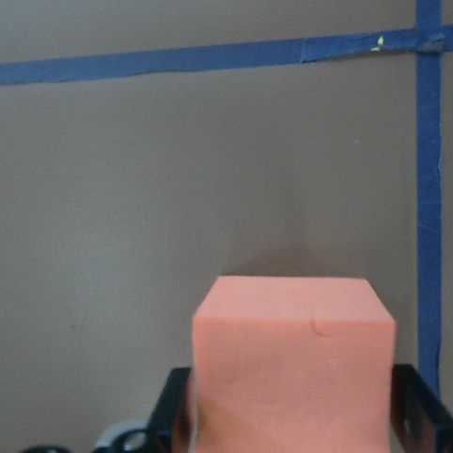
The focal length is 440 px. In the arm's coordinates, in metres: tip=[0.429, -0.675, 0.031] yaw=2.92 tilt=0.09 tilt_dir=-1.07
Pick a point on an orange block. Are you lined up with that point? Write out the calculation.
Orange block: pixel (293, 369)
Going straight down, the gripper lands at: (290, 385)
Error right in the picture ~ 0.001 m
Error up in the picture ~ 0.017 m
Picture right, in the arm's axes = (cos(yaw), sin(yaw)) = (cos(2.92), sin(2.92)) = (-0.976, 0.220)
Picture up, in the arm's axes = (-sin(yaw), cos(yaw)) = (-0.220, -0.976)
Move = error right * picture right + error up * picture up = 0.001 * (-0.976, 0.220) + 0.017 * (-0.220, -0.976) = (-0.005, -0.016) m
Target = tip + move = (0.429, -0.675) + (-0.005, -0.016) = (0.424, -0.691) m
Distance to move = sqrt((-0.005)**2 + (-0.016)**2) = 0.017 m
Lined up (within 0.02 m)? 0.017 < 0.02, so yes
